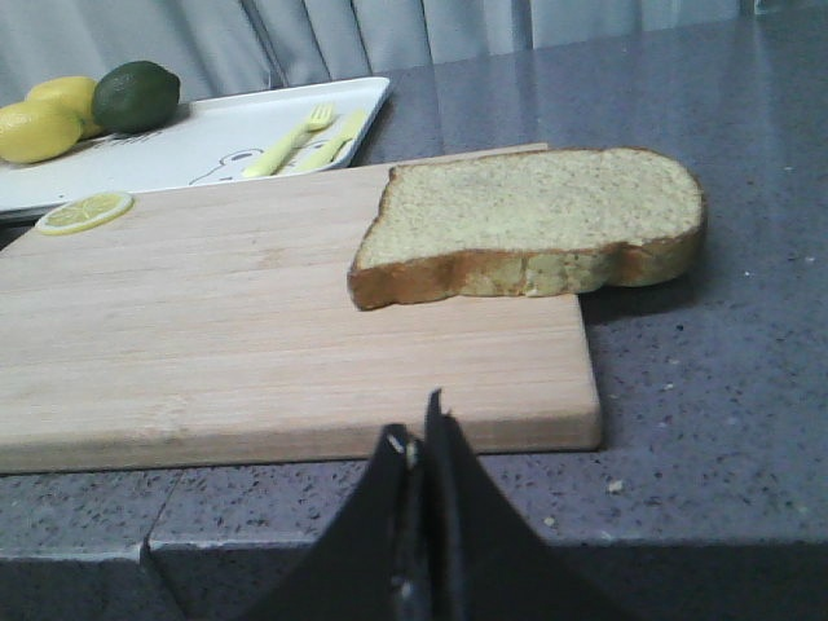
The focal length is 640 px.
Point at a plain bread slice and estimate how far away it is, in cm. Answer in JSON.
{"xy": [531, 219], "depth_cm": 27.0}
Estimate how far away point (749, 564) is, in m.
0.166
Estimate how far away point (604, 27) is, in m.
0.690
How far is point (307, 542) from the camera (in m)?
0.186
